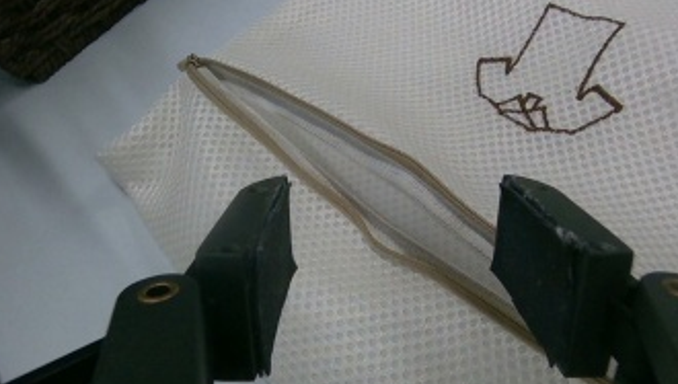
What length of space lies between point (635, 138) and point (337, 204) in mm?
118

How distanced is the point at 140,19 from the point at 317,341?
0.762 feet

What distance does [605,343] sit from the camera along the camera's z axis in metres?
0.072

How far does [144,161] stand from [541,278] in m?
0.185

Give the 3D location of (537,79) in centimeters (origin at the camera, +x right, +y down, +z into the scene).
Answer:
(8.5, -4.9, 18.7)

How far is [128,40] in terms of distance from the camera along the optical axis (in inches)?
10.84

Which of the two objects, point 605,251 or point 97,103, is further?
point 97,103

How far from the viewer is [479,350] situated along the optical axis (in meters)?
0.143

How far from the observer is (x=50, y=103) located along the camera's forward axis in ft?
0.873

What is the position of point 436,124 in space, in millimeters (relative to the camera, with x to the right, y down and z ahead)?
(42, -29, 188)

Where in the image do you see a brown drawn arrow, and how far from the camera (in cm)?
[549,72], 18.6 cm

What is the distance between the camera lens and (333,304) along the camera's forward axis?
0.160 meters

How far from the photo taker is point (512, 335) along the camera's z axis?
0.142 metres

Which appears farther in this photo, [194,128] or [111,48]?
[111,48]

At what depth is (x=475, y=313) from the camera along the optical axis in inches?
5.87

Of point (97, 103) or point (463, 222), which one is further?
point (97, 103)

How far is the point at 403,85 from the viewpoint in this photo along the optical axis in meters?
0.204

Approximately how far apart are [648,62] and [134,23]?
277 mm
